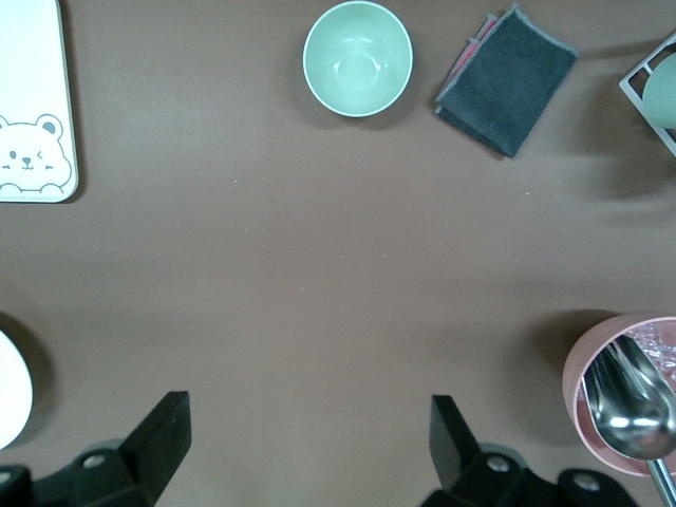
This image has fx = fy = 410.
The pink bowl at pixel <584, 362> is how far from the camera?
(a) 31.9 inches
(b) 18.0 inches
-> b
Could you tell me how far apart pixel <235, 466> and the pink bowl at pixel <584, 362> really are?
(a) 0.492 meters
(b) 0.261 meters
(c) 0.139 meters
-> a
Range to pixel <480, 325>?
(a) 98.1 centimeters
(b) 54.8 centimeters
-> b
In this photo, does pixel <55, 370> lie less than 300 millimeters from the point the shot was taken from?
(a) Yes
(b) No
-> b
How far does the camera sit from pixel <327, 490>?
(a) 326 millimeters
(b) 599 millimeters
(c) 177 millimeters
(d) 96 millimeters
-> b
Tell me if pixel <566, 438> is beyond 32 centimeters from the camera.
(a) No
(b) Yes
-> b
